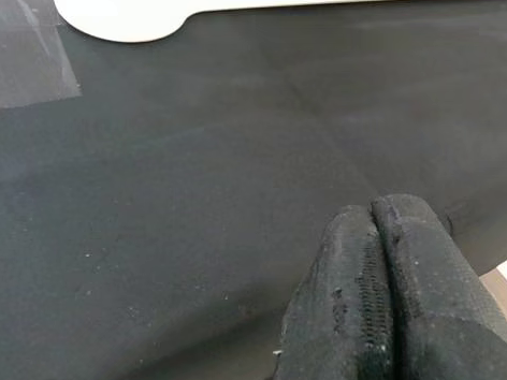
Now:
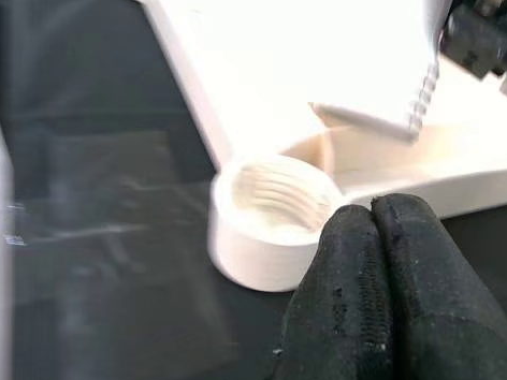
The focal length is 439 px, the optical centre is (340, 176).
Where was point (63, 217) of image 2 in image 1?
out of view
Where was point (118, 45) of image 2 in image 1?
out of view
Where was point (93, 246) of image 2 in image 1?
out of view
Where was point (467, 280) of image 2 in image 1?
on the gripper
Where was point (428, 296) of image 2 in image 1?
on the gripper
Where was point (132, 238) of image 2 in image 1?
out of view
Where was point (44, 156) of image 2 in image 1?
out of view
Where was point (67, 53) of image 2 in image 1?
out of view
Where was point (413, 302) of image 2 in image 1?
on the gripper
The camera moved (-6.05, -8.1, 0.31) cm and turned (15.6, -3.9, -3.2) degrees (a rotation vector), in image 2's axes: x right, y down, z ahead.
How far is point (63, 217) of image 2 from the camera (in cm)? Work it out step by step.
Match in image 1: out of view, so can't triangulate
Estimated depth ≈ 19.8 cm
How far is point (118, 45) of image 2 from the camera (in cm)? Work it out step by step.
Match in image 1: out of view, so can't triangulate
Estimated depth ≈ 33.0 cm
